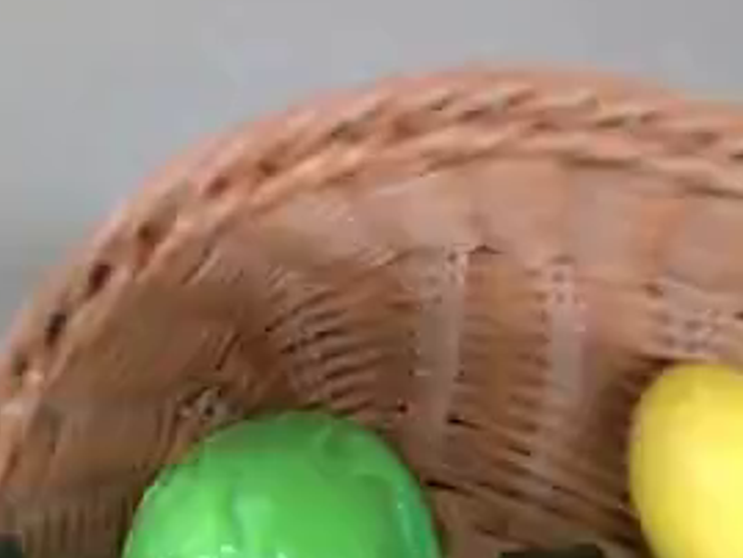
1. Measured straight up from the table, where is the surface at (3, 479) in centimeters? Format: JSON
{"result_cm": 6.6}
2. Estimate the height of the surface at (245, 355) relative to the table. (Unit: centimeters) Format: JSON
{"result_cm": 1.6}
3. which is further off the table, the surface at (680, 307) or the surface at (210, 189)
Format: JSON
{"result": "surface at (210, 189)"}
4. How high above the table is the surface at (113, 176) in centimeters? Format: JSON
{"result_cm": 0.0}
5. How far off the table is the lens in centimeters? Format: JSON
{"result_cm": 28.3}
